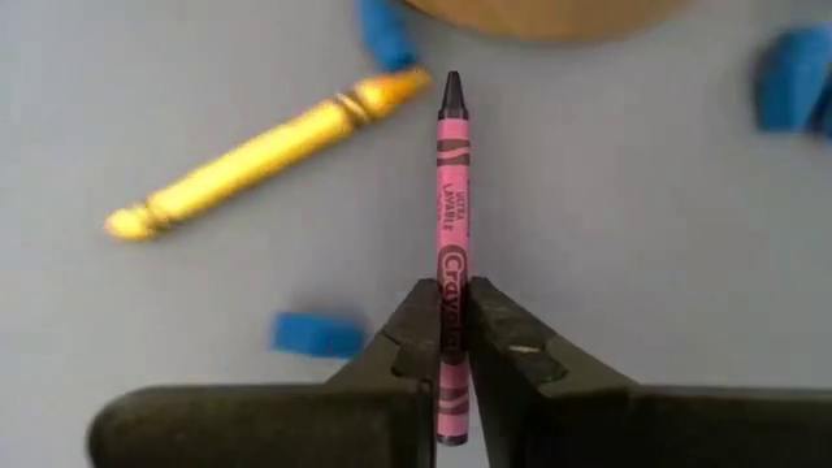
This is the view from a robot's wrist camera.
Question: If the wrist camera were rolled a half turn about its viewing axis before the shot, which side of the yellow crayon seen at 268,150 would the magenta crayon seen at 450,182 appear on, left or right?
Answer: left

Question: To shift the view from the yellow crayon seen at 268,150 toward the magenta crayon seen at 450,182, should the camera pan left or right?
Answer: right

